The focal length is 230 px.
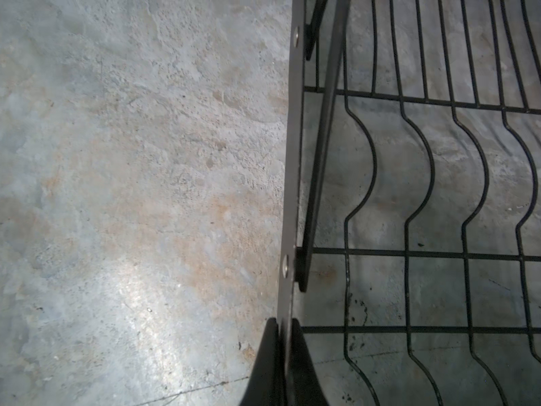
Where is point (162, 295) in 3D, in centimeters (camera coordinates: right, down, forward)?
(-6.3, 5.1, 13.7)

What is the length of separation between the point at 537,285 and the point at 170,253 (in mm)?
239

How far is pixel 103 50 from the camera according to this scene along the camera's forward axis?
161 mm

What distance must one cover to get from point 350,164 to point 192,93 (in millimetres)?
117

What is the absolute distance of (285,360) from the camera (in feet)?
0.24

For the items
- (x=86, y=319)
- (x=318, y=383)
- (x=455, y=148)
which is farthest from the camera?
(x=455, y=148)

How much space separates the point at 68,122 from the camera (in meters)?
0.15

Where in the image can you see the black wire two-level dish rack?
[293,158]

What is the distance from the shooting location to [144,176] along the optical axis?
0.486 ft

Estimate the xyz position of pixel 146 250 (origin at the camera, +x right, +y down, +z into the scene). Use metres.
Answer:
(-0.074, 0.027, 0.141)

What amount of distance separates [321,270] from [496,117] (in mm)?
171

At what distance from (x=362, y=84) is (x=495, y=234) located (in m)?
0.13

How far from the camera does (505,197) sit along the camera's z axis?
0.501 feet

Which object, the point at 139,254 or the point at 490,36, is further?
the point at 490,36

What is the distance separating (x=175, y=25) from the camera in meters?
0.17

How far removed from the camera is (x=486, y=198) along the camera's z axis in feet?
0.50

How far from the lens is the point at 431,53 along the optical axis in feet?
0.55

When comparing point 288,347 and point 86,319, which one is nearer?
point 288,347
